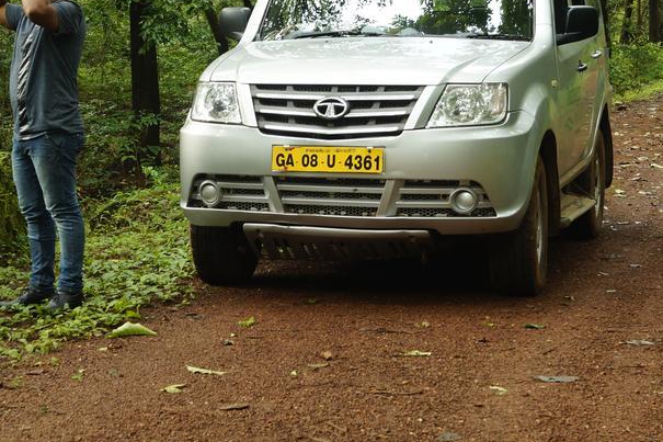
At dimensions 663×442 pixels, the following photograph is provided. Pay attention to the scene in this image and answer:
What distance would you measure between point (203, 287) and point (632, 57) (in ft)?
70.6

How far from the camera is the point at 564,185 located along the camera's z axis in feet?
25.7

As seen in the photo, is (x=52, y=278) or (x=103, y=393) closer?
(x=103, y=393)

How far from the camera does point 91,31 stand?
2060cm

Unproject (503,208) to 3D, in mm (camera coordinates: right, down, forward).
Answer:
(922, -69, 6262)

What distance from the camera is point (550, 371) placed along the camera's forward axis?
17.5ft

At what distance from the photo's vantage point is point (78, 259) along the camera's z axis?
6.58m

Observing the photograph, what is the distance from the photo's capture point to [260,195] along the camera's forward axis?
6408mm

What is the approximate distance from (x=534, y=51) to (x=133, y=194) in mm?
6534

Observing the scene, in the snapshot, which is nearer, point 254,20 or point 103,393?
point 103,393

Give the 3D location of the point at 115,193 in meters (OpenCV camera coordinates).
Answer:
(-2.55, -0.32, 13.36)

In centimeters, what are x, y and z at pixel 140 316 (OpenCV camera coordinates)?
(-109, 54, 650)

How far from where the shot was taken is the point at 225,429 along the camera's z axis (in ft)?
14.6

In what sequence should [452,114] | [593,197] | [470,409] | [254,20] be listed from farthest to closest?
1. [593,197]
2. [254,20]
3. [452,114]
4. [470,409]

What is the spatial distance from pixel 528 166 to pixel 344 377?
6.20ft

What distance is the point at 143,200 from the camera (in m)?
12.0

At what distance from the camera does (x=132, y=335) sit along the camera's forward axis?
6.07 m

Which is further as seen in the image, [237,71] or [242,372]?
[237,71]

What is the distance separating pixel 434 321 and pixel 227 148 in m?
1.48

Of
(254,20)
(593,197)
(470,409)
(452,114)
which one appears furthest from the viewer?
(593,197)

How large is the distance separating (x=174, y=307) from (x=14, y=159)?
127cm

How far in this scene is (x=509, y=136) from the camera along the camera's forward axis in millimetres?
6272

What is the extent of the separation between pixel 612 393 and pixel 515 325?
4.19 ft
